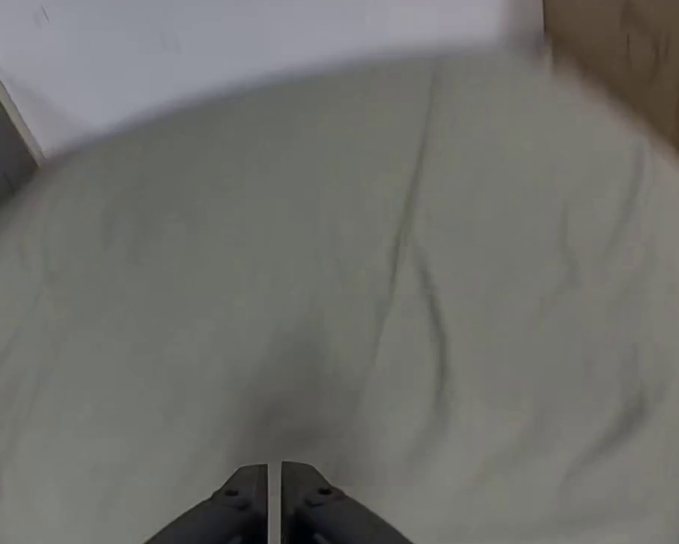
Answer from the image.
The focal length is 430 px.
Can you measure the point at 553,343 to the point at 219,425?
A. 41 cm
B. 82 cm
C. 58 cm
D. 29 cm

D.

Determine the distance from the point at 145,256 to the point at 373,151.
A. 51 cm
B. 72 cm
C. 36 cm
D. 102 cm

C.

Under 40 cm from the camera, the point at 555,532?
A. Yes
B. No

A.

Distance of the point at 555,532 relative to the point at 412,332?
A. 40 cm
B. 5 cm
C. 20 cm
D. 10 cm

C.

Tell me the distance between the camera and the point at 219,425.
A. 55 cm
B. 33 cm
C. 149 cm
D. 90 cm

B.

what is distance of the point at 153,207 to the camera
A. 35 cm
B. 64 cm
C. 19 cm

B.

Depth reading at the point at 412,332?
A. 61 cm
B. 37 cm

B.

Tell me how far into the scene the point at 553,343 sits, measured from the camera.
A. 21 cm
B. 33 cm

B.

